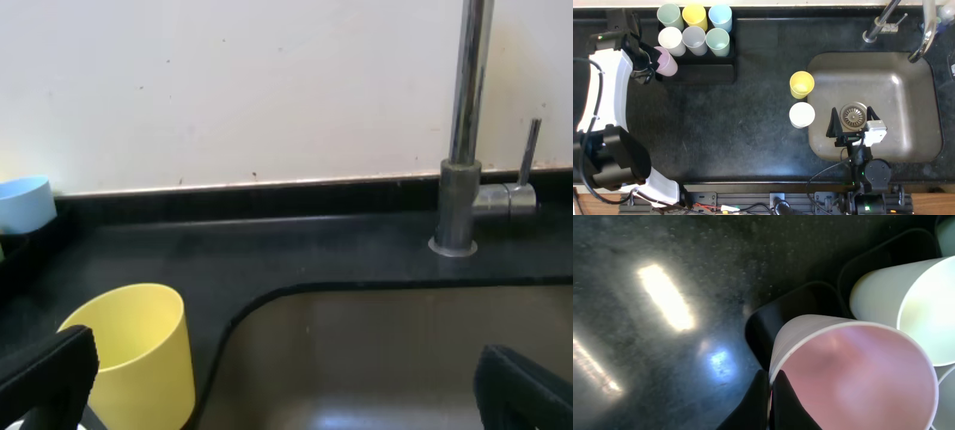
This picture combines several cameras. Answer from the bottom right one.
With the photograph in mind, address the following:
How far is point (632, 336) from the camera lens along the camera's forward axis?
19.4 cm

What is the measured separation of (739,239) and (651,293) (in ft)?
0.324

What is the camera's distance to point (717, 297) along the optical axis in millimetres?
195

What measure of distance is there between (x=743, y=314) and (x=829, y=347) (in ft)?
0.305

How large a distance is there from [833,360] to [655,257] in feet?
0.593

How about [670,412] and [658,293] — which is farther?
[670,412]

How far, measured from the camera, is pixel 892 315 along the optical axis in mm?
129

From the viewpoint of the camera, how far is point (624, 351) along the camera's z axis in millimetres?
195

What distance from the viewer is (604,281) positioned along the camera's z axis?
178 millimetres

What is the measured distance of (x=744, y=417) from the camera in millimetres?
62

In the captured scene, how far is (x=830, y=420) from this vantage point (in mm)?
122

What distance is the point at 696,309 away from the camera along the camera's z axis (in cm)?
19.5

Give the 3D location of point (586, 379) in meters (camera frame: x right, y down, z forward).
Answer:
(-0.176, 0.058, 0.195)

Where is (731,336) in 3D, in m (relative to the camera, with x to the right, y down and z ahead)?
(-0.029, 0.014, 0.207)

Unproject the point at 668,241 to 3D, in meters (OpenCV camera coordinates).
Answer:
(-0.085, -0.075, 0.178)

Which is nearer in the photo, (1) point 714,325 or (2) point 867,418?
(2) point 867,418

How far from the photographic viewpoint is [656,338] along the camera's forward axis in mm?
197

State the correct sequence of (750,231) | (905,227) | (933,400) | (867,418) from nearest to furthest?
(933,400) < (867,418) < (750,231) < (905,227)

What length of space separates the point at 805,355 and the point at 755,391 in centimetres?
8.4

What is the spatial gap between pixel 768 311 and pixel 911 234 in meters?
0.171

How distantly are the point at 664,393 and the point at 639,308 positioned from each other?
0.317ft

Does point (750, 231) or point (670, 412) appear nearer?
point (750, 231)

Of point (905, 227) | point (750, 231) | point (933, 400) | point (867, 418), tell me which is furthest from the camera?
point (905, 227)
